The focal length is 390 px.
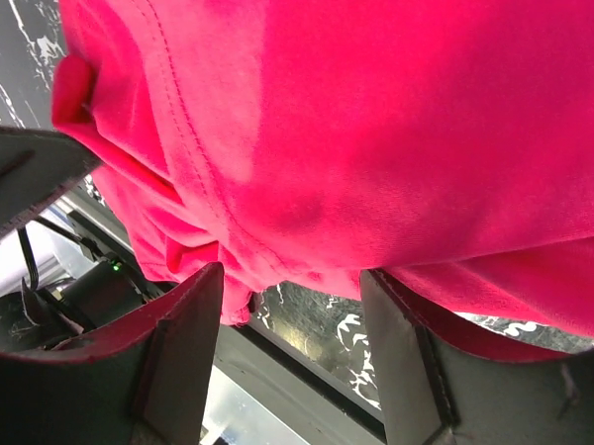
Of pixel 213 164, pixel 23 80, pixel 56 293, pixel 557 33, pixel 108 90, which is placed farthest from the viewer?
pixel 56 293

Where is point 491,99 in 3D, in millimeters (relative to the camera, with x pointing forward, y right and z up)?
(86, 44, 28)

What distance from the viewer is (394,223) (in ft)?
0.380

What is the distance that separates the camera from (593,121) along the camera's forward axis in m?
0.079

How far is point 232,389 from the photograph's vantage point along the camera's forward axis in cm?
45.4

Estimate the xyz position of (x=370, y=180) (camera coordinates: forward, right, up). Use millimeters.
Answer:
(113, 21, 12)

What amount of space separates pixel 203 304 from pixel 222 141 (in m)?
0.056

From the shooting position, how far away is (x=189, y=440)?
104mm

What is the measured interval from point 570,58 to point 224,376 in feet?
1.457

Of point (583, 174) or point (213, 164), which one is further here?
point (213, 164)

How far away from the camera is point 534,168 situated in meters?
0.089

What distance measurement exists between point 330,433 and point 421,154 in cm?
31.0

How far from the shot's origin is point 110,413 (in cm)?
6.0

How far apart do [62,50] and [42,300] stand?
22.7 cm

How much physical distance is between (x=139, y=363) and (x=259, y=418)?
1.431ft

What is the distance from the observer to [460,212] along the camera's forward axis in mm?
103

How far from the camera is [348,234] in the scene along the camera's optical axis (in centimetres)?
12.8

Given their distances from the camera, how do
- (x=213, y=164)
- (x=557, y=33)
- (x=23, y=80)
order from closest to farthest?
(x=557, y=33) → (x=213, y=164) → (x=23, y=80)

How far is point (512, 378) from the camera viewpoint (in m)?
0.047

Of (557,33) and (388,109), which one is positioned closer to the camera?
(557,33)

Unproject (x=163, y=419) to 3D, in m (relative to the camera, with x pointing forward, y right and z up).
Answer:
(0.083, -0.029, -0.043)

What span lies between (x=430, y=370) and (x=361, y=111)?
6.7 centimetres

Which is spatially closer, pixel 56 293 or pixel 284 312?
pixel 284 312
